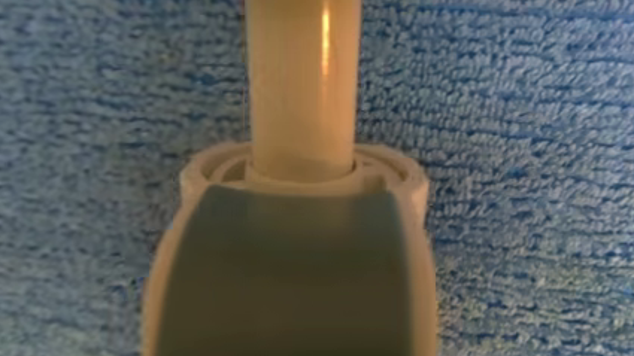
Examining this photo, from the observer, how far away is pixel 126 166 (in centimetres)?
10.4

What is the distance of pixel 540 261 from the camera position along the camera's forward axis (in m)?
0.103

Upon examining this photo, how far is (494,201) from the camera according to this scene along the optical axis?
3.91 inches

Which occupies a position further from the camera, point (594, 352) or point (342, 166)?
point (594, 352)

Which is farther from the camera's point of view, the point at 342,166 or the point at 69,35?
the point at 69,35

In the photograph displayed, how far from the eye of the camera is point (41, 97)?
0.101 metres

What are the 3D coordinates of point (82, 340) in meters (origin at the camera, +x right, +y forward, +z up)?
(-0.062, 0.123, -0.043)

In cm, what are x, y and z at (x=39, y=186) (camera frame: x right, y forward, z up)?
(-6.5, 10.8, -0.2)

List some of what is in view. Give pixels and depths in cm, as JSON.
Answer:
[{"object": "pipette", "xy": [293, 309], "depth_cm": 6.1}, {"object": "cloth", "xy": [591, 143], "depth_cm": 9.4}]

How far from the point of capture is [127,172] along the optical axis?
0.105 m

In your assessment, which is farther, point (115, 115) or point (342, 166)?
point (115, 115)

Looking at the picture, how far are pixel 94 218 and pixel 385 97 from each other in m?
0.072

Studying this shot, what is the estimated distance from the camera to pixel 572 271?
0.103 metres

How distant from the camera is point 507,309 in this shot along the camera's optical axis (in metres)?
0.107

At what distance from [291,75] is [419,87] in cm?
3.3

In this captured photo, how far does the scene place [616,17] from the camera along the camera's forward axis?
3.39 inches

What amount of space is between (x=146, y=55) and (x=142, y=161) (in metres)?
0.023

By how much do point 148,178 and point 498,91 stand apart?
0.242ft
